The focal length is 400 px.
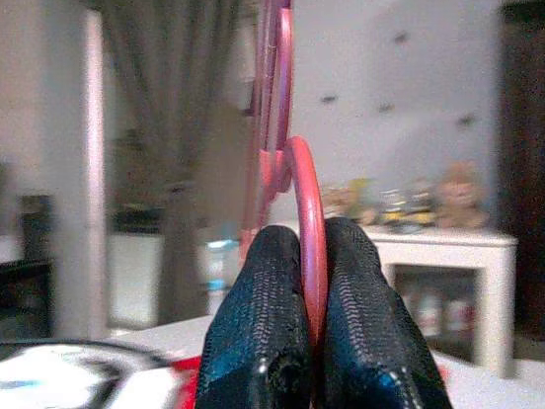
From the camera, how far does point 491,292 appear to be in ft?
3.35

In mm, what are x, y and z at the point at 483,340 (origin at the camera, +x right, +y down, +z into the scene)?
(545, 351, 1033)

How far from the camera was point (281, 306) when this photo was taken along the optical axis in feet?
0.21

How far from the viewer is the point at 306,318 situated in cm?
6.6

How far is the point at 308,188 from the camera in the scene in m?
0.08

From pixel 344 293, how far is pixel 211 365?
0.96 inches

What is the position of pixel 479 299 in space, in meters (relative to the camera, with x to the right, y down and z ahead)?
(0.534, 0.246, 1.031)

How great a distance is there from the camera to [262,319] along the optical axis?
0.199 ft

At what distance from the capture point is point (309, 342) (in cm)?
6.1

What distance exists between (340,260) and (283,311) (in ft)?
0.06

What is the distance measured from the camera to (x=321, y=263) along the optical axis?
0.07 m

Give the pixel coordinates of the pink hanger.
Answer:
(310, 206)

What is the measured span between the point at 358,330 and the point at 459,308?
1.16m

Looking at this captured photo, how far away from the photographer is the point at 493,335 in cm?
102.4
